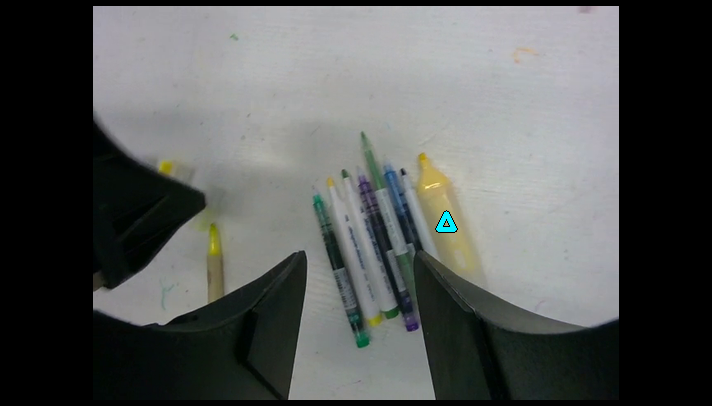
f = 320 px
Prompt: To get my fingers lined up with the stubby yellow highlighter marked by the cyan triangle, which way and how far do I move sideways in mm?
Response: Right by 58 millimetres

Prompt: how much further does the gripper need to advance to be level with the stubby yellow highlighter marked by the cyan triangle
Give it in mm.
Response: 52 millimetres

